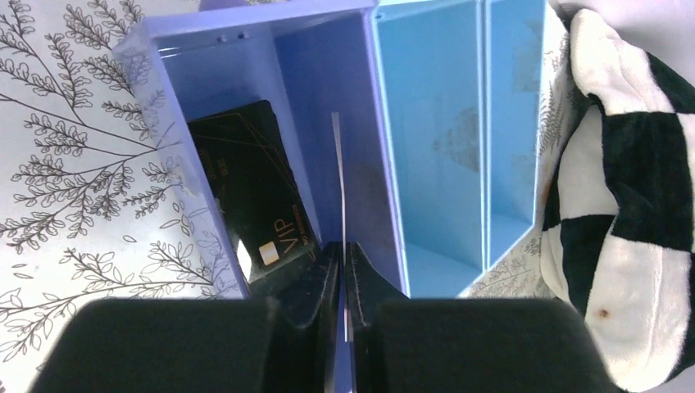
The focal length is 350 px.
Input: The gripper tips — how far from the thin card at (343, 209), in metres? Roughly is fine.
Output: ~0.03 metres
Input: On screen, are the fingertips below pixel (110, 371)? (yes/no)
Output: No
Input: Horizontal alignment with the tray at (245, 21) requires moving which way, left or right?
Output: Left
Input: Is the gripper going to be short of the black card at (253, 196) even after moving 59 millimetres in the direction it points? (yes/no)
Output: No
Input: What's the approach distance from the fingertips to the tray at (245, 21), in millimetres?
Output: ~18 millimetres
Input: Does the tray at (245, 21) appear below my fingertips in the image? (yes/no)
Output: No
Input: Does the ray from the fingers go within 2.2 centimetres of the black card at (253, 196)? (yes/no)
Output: No
